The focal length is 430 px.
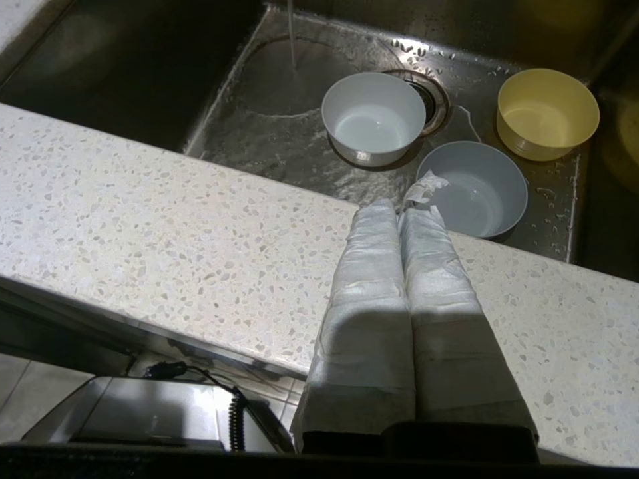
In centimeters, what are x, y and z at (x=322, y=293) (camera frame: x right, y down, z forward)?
(0.2, 2.9, 22.6)

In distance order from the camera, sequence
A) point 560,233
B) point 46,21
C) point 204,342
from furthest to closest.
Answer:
point 560,233 → point 46,21 → point 204,342

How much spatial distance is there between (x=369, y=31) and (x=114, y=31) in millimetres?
333

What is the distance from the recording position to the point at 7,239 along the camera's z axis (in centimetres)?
25.3

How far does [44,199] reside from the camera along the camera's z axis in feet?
0.863

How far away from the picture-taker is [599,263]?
0.414 meters

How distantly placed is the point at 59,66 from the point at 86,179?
0.159 m

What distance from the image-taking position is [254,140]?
1.743 feet

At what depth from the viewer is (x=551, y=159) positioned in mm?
503

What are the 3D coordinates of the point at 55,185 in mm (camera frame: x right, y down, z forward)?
(-156, -32, 266)

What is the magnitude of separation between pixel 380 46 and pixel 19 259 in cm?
50.4

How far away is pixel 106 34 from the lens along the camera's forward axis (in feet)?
1.300

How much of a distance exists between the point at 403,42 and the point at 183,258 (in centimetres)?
48.2

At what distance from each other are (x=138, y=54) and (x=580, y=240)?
0.509m

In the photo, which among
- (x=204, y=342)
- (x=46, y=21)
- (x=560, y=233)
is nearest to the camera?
(x=204, y=342)

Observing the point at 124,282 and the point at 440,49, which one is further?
the point at 440,49

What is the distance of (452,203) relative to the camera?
1.579ft

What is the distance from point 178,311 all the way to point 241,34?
0.479 m

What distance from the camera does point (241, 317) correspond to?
0.222 metres

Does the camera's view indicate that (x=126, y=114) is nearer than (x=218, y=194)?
No

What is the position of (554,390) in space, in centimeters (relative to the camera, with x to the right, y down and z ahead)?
(11.5, 7.4, 20.0)

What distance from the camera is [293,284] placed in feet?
0.749

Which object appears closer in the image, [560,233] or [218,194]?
[218,194]
